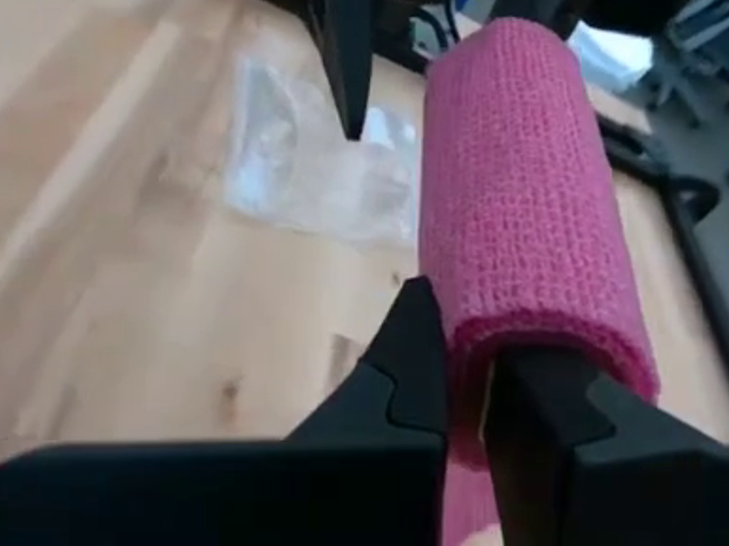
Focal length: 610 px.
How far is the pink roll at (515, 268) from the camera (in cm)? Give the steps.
Physical size ≈ 3.3 cm
Edges: (427, 277), (628, 258)
Size in the image = sqrt((628 - 427)^2 + (277 - 258)^2) = 202 px
Distance = focal length * physical size / size in the image = 610 * 3.3 / 202 = 10.0 cm
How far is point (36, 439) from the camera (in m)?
0.252
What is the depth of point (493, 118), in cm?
11.9
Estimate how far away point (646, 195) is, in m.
0.671
